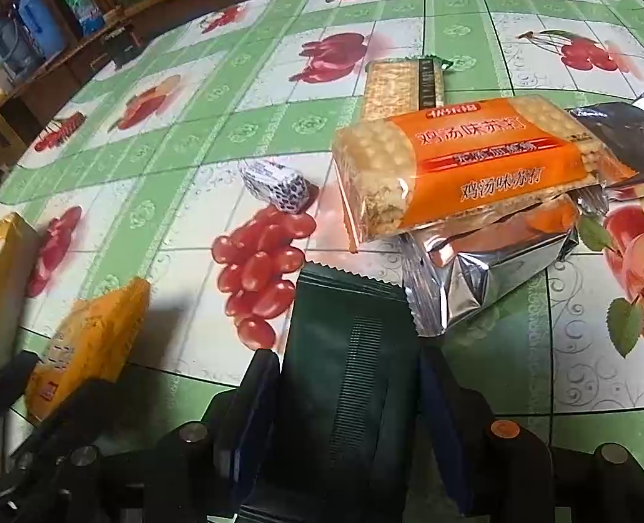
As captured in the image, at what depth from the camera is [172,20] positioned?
106.6cm

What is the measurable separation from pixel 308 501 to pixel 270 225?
0.13 meters

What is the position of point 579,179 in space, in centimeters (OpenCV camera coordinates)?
(10.0, -3.2, 12.4)

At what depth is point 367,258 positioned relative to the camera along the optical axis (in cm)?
16.7

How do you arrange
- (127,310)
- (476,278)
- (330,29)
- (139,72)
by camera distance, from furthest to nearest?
(139,72) → (330,29) → (127,310) → (476,278)

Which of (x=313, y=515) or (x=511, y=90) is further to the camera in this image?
(x=511, y=90)

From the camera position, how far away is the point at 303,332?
0.377 feet

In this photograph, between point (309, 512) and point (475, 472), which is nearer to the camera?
point (475, 472)

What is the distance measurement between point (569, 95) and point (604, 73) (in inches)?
2.01

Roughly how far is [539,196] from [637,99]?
10.7 cm

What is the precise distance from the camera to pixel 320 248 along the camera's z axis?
0.18m

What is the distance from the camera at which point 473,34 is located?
252mm

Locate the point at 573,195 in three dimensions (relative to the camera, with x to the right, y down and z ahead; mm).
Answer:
(98, -26, 126)

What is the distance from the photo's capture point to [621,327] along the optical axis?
0.374 ft

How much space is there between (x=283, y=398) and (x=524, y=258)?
0.09 m

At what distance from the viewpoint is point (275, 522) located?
0.09 meters

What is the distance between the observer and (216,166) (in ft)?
0.78

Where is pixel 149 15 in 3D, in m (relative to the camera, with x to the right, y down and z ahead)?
(-0.619, -0.854, 1.048)

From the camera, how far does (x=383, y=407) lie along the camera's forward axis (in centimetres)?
10.2

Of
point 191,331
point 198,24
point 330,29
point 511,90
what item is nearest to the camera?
point 191,331

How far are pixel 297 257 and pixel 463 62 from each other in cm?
18.6

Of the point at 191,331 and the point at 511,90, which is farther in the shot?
the point at 511,90

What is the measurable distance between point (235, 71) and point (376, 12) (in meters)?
0.15
